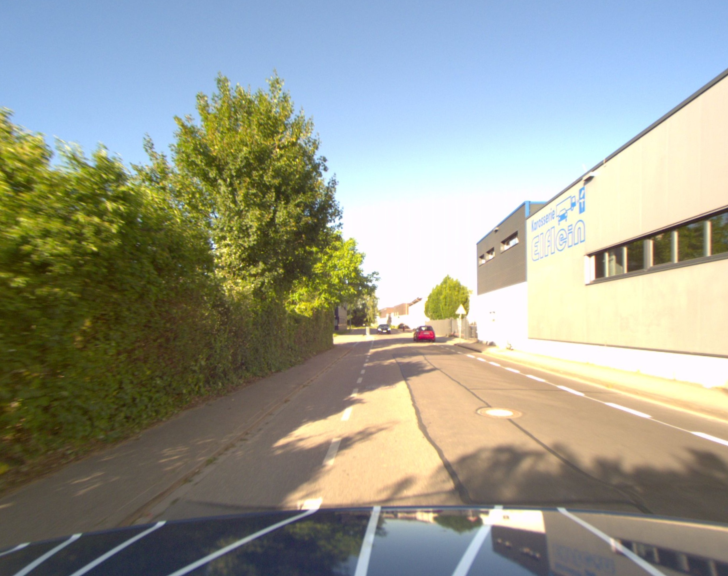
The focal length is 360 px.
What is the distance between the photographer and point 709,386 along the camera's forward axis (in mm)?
8168

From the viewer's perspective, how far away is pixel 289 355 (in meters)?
15.2

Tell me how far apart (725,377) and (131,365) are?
1208cm

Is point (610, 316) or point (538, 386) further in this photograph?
point (610, 316)

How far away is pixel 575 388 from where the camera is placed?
10.2 m

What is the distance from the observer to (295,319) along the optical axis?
17.0 metres

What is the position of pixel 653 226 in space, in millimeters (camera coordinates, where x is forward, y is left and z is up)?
(10339, -8415, 1739)

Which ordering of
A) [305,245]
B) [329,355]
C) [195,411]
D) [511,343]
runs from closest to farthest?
[195,411] → [305,245] → [329,355] → [511,343]

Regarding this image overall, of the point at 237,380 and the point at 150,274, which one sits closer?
the point at 150,274

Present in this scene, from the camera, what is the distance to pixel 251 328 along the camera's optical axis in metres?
10.3

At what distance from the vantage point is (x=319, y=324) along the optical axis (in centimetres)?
2063

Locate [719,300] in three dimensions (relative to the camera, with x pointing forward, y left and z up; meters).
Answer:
(8.07, -8.31, -0.29)

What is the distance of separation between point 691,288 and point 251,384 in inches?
469

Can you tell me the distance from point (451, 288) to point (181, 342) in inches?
1609

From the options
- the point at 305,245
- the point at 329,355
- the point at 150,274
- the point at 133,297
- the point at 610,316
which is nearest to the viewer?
the point at 133,297

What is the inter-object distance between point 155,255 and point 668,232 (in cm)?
1234

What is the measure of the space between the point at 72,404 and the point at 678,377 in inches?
508

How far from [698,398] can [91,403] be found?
1219cm

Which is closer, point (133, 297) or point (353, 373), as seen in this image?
point (133, 297)

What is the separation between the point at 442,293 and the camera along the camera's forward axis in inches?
1905

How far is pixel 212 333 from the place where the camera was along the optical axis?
7.92 meters

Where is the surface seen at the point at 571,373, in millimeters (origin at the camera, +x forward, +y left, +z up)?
(12574, -7592, -3112)

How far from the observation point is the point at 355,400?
807 cm
